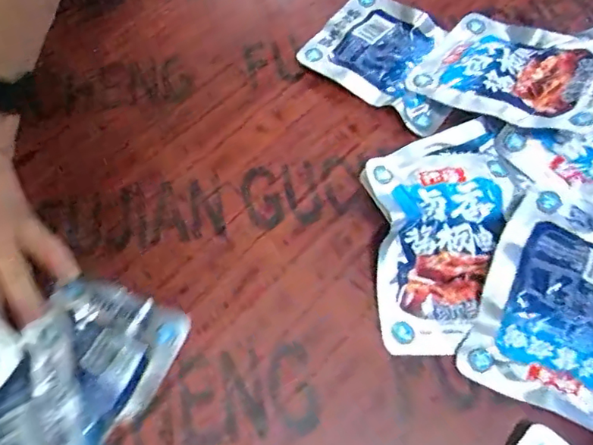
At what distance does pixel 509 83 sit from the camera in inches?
15.28

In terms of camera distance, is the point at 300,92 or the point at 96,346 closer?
the point at 96,346

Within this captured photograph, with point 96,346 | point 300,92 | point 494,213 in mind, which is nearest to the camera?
point 96,346

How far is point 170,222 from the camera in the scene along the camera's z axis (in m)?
0.365

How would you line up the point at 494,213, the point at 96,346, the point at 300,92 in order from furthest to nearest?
the point at 300,92
the point at 494,213
the point at 96,346

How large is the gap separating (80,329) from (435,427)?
0.213 meters

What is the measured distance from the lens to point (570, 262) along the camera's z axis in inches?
13.53

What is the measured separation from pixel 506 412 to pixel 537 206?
0.396 ft

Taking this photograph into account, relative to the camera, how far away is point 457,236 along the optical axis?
35.1 centimetres

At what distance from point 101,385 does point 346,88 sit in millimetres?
277

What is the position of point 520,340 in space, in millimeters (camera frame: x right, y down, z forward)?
(123, 62, 331)

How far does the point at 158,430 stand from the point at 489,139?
0.287 metres

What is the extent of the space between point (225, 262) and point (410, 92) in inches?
7.59

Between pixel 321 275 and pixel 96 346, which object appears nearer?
pixel 96 346

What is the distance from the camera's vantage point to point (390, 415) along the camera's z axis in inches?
12.86

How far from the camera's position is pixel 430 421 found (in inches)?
12.81

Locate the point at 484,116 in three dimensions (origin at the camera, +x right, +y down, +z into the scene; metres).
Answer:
(0.129, -0.077, 0.382)

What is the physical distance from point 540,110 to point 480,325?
0.151 meters

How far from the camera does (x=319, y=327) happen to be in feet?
1.131

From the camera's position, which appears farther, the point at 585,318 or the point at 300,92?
the point at 300,92

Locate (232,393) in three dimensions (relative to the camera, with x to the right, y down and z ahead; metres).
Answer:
(-0.040, 0.097, 0.325)

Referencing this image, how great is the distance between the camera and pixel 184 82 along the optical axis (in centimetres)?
43.1

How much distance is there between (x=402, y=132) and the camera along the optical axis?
402mm
